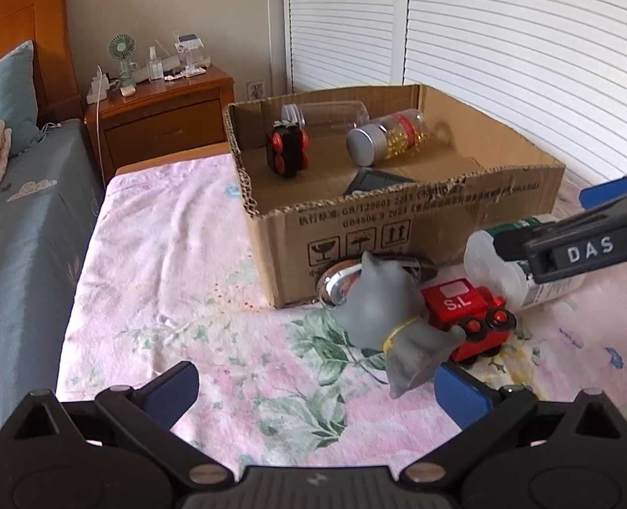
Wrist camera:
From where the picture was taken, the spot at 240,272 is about 27.5 centimetres away.
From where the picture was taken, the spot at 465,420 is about 10.2 centimetres away.
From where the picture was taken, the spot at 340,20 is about 97.1 centimetres away.
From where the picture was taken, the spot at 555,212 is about 32.9 centimetres away.
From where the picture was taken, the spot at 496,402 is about 8.8 centimetres away.
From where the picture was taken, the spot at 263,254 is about 21.1 centimetres away.
